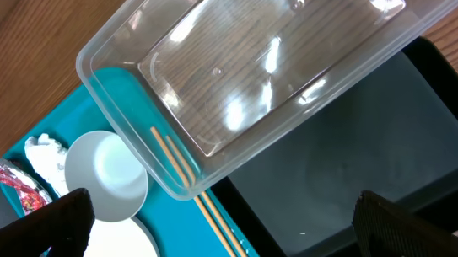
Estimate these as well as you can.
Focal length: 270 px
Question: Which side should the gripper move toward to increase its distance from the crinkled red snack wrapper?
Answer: right

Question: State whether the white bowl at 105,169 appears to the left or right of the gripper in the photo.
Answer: left

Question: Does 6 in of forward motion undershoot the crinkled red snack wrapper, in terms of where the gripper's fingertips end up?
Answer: yep

